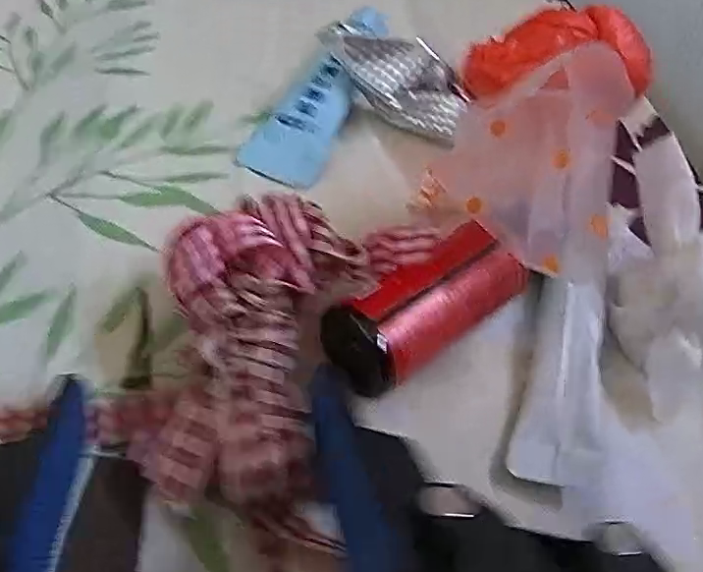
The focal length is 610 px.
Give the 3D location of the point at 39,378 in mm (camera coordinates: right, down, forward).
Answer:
(-70, 22, 123)

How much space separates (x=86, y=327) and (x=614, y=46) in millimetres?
190

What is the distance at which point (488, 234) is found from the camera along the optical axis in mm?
143

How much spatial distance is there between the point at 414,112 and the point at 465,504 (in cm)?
13.4

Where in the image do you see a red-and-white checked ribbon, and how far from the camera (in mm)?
(248,327), 114 mm

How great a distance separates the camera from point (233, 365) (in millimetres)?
110

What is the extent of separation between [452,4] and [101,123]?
17.7 cm

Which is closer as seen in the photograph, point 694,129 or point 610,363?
point 610,363

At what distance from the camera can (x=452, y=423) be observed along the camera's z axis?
0.137 m

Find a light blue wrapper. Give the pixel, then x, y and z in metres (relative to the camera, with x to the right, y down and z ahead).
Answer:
(307, 121), at (-0.012, -0.050, 0.180)

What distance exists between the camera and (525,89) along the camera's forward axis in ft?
0.432

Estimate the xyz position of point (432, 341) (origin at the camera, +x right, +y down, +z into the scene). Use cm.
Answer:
(1.8, 1.2, 12.8)

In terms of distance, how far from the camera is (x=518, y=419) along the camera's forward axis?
139mm

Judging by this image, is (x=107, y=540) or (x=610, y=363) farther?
(x=610, y=363)

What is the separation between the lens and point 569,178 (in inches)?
4.88

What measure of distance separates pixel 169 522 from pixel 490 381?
81 millimetres

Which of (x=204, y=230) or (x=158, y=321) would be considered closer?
(x=204, y=230)

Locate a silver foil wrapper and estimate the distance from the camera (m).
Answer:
(396, 77), 0.180 m

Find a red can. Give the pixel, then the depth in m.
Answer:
[435,313], 0.129 m

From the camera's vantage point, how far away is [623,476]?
5.33 inches

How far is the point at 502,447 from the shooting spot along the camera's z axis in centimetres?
13.6
